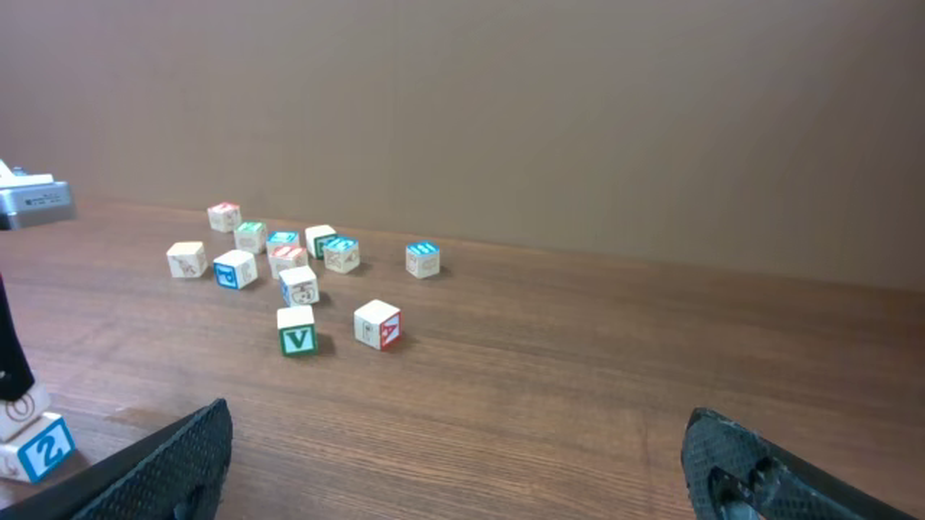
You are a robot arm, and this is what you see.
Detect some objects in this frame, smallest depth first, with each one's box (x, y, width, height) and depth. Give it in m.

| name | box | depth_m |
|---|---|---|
| white letter block | [0, 412, 75, 72] | 0.273 |
| white letter block | [278, 306, 40, 49] | 0.390 |
| white letter block | [354, 300, 48, 50] | 0.398 |
| white letter block | [279, 266, 40, 40] | 0.457 |
| white letter block | [214, 250, 45, 39] | 0.486 |
| white letter block | [166, 241, 41, 36] | 0.506 |
| white letter block | [269, 246, 39, 33] | 0.507 |
| white letter block | [406, 241, 33, 38] | 0.522 |
| white letter block | [324, 237, 36, 37] | 0.527 |
| white letter block | [266, 231, 35, 25] | 0.545 |
| white letter block | [305, 225, 32, 34] | 0.547 |
| white letter block | [234, 221, 33, 33] | 0.568 |
| white letter block | [207, 202, 34, 31] | 0.618 |

